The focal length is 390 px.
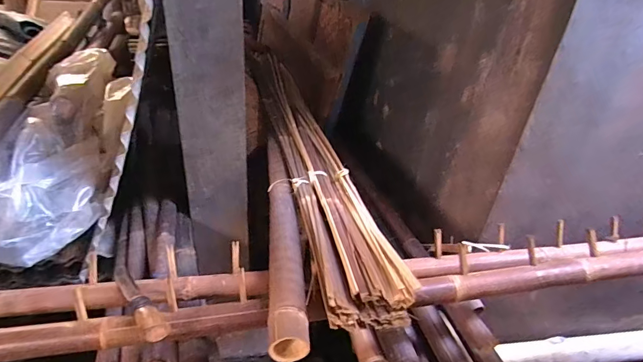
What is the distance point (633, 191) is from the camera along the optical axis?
116.3 centimetres

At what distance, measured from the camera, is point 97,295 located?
819 mm

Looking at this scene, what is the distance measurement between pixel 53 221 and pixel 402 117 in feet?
4.13

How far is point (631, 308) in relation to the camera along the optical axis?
5.097ft

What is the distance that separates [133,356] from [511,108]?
125.6 centimetres

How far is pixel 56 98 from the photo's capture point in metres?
1.26

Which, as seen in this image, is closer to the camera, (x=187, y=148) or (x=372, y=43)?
(x=187, y=148)

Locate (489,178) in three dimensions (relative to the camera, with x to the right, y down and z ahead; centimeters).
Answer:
(50.6, -0.8, 116.8)

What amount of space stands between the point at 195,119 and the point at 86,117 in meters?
0.40

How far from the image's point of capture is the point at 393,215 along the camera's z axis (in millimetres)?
1558

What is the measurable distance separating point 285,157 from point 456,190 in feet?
1.93

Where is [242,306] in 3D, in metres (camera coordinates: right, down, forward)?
(-0.168, 0.265, 0.827)

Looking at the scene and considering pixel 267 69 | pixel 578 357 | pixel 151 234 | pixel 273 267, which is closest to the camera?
pixel 273 267

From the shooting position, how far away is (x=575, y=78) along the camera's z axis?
1.01 metres

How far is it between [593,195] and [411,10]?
2.918ft

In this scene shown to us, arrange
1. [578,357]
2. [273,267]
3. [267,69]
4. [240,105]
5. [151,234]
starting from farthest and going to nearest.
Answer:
1. [267,69]
2. [578,357]
3. [151,234]
4. [240,105]
5. [273,267]

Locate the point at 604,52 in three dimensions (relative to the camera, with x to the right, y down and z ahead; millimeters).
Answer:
(694, -314, 954)

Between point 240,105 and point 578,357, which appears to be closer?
point 240,105

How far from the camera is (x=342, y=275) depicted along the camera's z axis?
0.81 meters

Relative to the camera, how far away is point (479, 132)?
119.4 cm

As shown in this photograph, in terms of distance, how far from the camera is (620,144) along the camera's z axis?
1.11m

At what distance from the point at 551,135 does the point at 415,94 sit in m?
0.52

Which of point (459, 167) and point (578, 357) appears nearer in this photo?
point (459, 167)
